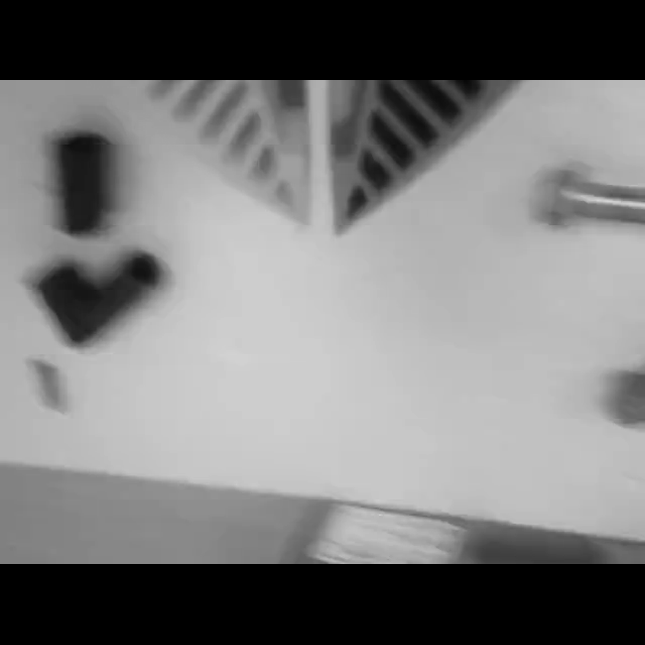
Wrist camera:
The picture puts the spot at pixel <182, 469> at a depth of 10.7in.
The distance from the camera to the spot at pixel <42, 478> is 9.8in.
